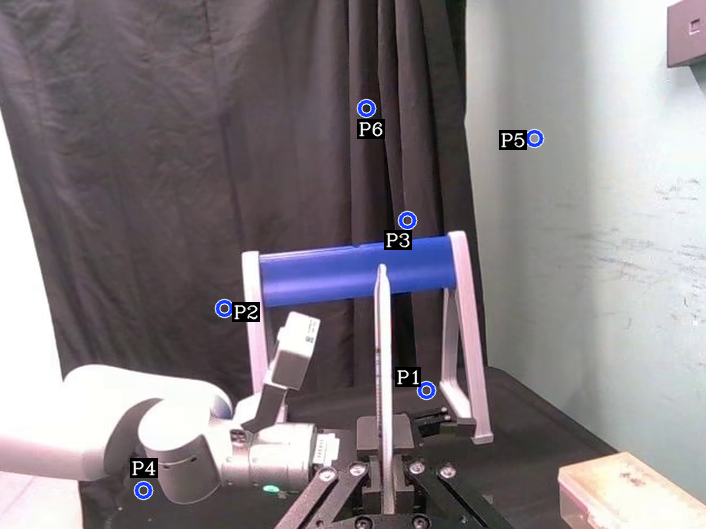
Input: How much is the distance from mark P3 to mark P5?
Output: 39.4 cm
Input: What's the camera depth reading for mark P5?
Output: 104.7 cm
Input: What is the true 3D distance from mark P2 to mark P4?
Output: 78.8 cm
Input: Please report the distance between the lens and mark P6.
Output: 105.7 cm
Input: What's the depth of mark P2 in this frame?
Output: 130.8 cm
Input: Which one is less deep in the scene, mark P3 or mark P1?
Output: mark P1
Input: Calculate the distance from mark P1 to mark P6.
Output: 67.8 cm
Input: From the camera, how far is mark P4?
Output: 54.5 cm
